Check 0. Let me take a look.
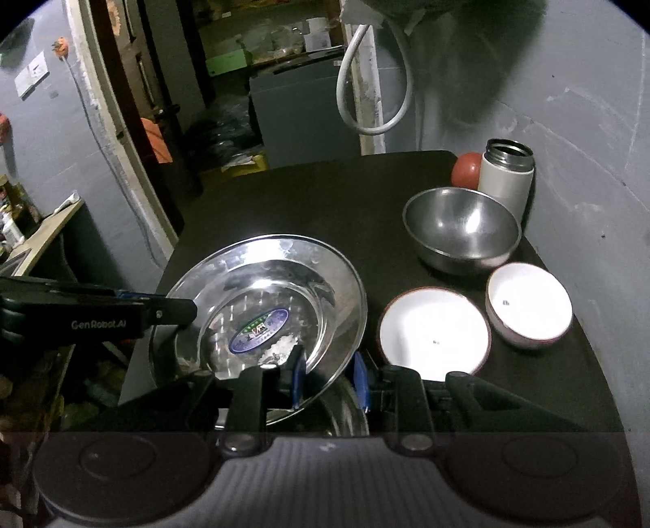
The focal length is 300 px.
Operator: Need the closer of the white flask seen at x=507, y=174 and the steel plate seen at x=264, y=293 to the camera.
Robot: The steel plate
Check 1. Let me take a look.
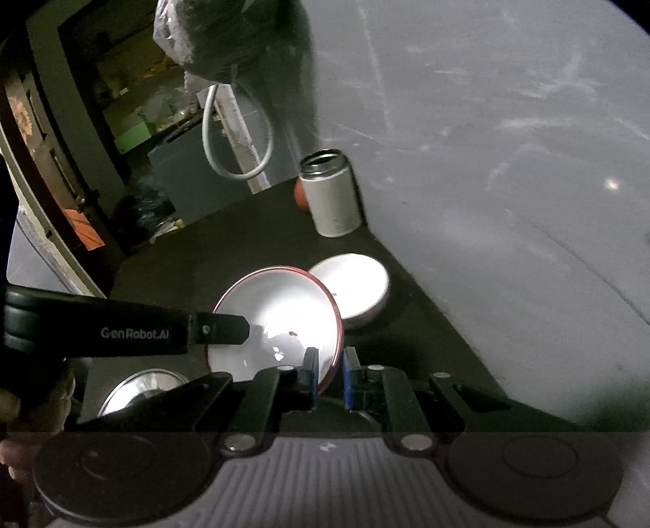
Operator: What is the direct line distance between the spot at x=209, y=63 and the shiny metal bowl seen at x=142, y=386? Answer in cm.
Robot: About 42.1 cm
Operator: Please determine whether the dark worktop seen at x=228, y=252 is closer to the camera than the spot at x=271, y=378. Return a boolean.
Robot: False
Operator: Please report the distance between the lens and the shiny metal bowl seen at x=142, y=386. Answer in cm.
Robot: About 24.4 cm
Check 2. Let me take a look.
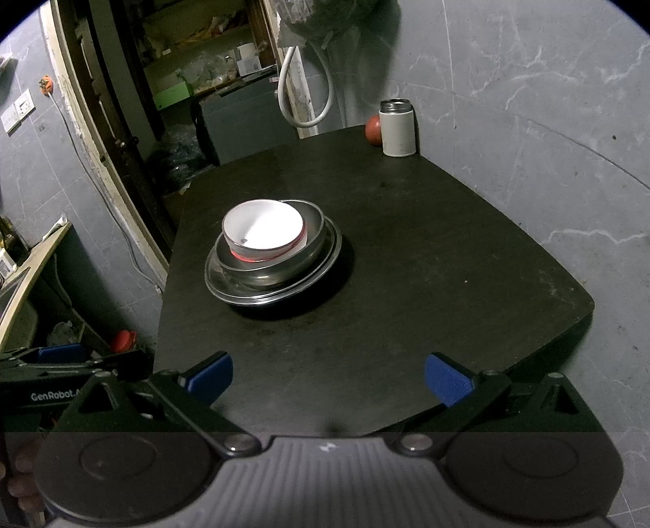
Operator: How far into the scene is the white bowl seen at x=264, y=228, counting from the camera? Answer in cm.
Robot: About 31.4 cm
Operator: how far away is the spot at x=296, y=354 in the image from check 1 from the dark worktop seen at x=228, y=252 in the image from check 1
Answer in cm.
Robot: About 31.8 cm
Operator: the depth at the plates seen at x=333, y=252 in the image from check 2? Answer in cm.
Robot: About 31.5 cm
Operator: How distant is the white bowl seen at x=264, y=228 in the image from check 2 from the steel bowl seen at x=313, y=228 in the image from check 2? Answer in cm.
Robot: About 5.3 cm
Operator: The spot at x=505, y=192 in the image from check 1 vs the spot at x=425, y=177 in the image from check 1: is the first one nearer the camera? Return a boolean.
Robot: True
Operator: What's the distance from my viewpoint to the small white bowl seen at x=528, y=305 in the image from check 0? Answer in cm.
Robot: About 23.2 cm
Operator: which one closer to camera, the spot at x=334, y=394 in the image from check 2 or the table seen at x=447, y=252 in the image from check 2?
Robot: The spot at x=334, y=394 in the image from check 2
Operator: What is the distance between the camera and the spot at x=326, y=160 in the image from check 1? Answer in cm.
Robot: About 32.9 cm
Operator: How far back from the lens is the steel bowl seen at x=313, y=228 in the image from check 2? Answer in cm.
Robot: About 31.6 cm
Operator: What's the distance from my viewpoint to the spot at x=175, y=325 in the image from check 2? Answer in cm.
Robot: About 32.3 cm
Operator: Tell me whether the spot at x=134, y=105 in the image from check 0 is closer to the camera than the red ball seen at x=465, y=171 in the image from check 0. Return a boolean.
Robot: False
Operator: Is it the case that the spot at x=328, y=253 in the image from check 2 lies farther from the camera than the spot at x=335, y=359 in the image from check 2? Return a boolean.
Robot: True
